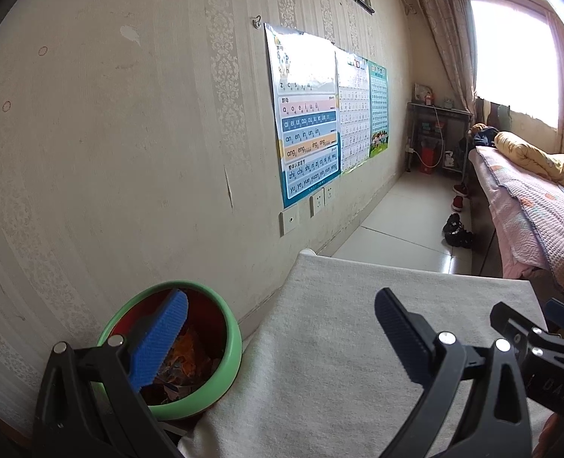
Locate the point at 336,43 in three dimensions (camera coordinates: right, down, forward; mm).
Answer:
(220, -749, 693)

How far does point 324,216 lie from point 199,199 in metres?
0.601

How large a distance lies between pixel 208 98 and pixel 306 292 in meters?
0.438

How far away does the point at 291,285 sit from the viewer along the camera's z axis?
38.1cm

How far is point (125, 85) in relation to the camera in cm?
28.3

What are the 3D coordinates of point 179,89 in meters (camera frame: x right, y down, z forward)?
(-0.206, -0.279, 0.368)

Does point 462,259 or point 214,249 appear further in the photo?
point 462,259

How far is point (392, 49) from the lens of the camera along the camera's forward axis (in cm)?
118.8

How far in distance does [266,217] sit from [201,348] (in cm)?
41.4

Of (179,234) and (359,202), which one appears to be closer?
(179,234)

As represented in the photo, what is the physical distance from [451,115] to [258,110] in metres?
2.374

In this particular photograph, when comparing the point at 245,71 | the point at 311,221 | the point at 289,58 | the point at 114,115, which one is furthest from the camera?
the point at 311,221

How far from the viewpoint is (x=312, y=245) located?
973mm

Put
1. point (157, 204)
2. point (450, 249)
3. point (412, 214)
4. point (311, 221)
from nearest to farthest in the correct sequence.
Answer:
point (157, 204) < point (311, 221) < point (450, 249) < point (412, 214)

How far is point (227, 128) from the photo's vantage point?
19.35 inches

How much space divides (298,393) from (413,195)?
1805 mm

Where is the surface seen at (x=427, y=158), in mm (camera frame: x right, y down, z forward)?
(1496, -717, 1964)

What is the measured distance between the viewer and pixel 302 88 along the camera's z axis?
63.7 centimetres

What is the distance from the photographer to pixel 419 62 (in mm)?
1666

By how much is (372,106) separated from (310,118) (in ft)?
2.096

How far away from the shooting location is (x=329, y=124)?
0.812m

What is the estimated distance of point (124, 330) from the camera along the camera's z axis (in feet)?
1.010

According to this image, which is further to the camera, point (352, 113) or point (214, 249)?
point (352, 113)
